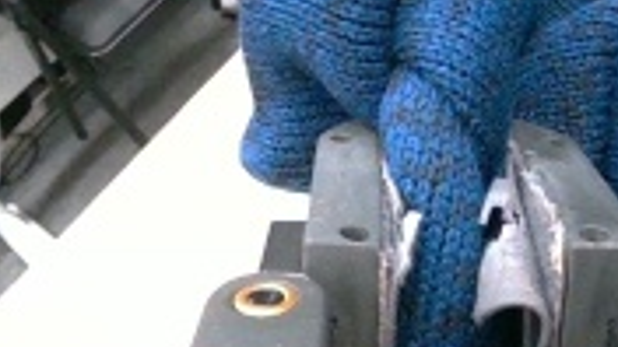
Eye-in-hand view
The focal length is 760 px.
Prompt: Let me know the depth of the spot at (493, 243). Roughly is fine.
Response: 0.08 metres.

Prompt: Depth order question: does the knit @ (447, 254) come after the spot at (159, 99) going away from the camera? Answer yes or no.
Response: No.

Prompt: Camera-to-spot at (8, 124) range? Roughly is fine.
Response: 1.88 metres.

